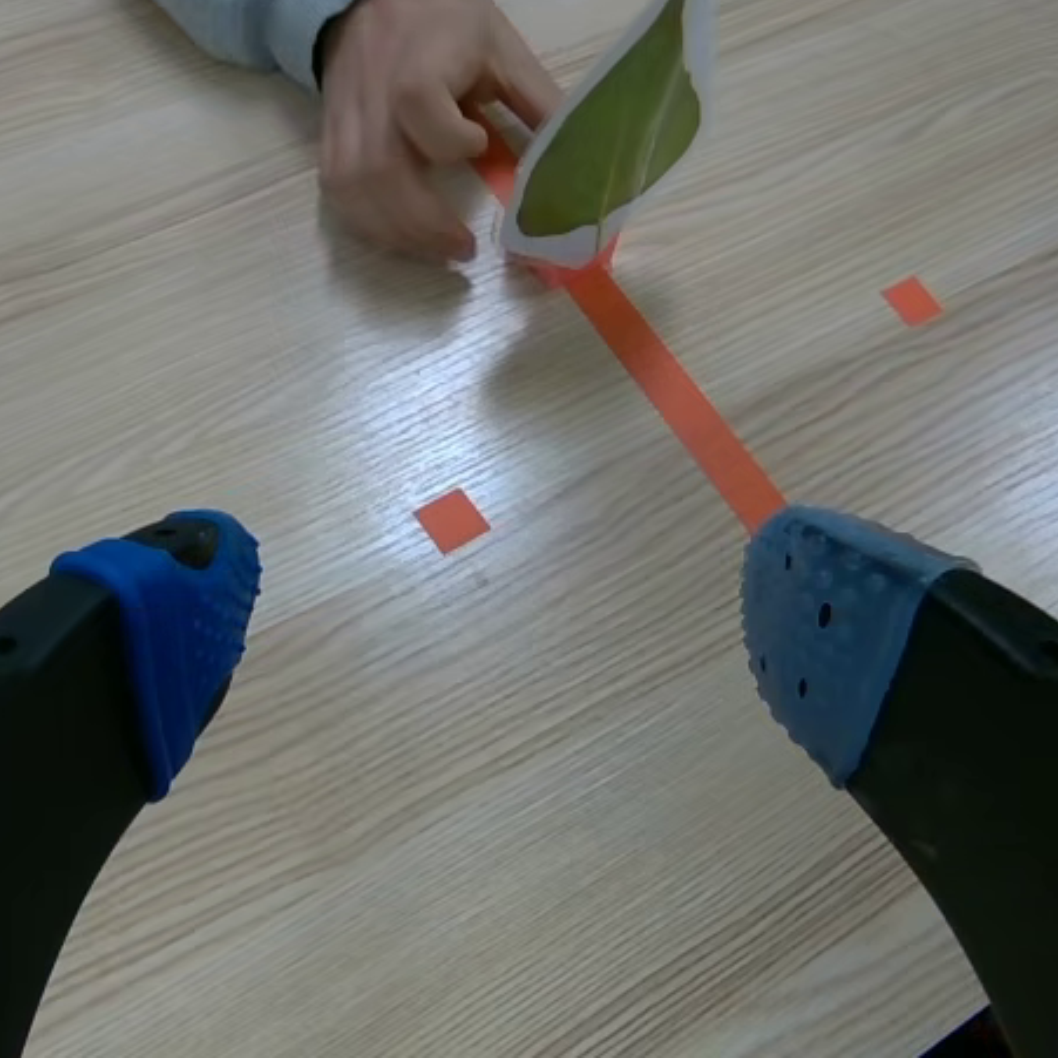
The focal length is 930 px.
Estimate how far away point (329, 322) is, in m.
0.363
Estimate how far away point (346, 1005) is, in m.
0.261
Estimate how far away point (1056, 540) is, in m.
0.331
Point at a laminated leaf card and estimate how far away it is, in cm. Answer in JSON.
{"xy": [632, 120], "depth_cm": 29.6}
